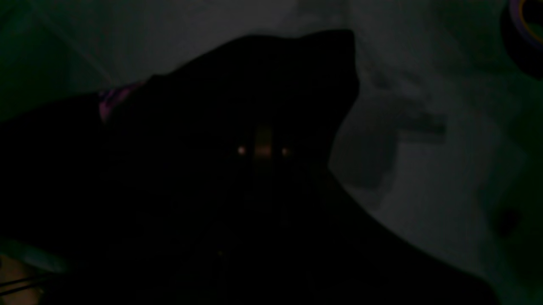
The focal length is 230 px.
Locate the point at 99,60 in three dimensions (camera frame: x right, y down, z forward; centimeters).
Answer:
(-19.1, -10.2, 25.4)

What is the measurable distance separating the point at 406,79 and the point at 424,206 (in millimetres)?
88

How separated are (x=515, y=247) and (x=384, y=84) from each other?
128mm

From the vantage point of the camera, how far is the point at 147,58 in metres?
0.234

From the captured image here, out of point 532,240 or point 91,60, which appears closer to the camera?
point 532,240

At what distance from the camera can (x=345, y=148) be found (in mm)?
169

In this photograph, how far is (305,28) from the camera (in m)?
0.187

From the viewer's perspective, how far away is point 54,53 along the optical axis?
276 millimetres

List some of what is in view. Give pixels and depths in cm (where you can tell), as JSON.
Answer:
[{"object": "t-shirt", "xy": [254, 84]}, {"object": "table", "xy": [424, 169], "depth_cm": 15.4}]

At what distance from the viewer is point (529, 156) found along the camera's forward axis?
0.458ft

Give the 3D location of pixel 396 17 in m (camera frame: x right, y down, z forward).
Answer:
(0.090, -0.098, 0.167)

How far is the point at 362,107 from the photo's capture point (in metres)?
0.169

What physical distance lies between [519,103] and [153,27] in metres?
0.308

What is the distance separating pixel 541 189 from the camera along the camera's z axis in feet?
0.449

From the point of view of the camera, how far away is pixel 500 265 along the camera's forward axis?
13.8 centimetres

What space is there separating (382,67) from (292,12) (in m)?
0.086

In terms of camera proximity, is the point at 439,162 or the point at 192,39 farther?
the point at 192,39
